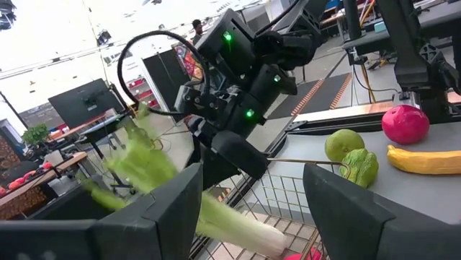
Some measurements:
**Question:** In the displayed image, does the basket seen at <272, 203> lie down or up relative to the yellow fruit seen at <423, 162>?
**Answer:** down

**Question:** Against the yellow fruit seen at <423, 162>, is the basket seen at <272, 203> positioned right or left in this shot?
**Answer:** left

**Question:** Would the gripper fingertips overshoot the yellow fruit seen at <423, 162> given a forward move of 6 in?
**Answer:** no

